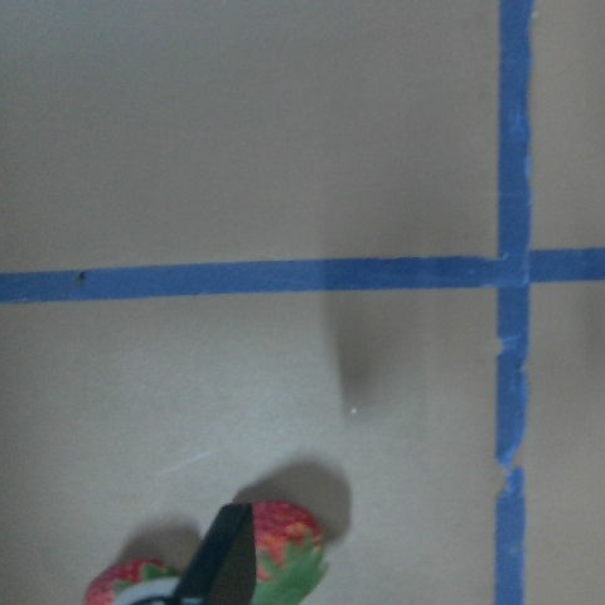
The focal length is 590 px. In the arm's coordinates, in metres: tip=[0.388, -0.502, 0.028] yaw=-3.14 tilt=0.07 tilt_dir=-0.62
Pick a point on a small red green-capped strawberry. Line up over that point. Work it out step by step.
Small red green-capped strawberry: pixel (120, 576)
Going straight down, the gripper lands at: (427, 475)
Gap right in the picture ~ -0.096 m
Gap up in the picture ~ -0.026 m
Picture right, in the arm's axes = (cos(yaw), sin(yaw)) = (cos(-3.14), sin(-3.14)) = (-1.000, -0.002)
Picture up, in the arm's axes = (-sin(yaw), cos(yaw)) = (0.002, -1.000)
Move = gap right * picture right + gap up * picture up = -0.096 * (-1.000, -0.002) + (-0.026) * (0.002, -1.000) = (0.096, 0.026) m
New position = tip + move = (0.388, -0.502) + (0.096, 0.026) = (0.484, -0.476) m
Length of the move = sqrt(0.096**2 + 0.026**2) = 0.099 m
Lined up before the move (within 0.02 m)? 0.099 >= 0.02, so no
